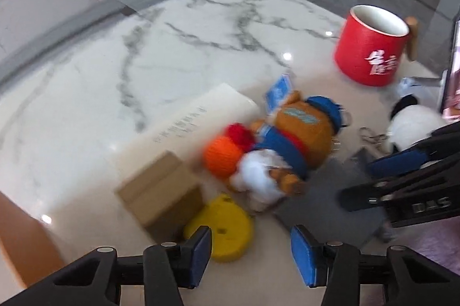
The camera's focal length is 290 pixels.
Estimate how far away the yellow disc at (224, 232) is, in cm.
25.1
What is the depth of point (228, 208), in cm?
25.2
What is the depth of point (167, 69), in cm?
37.9
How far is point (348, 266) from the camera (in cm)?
8.4
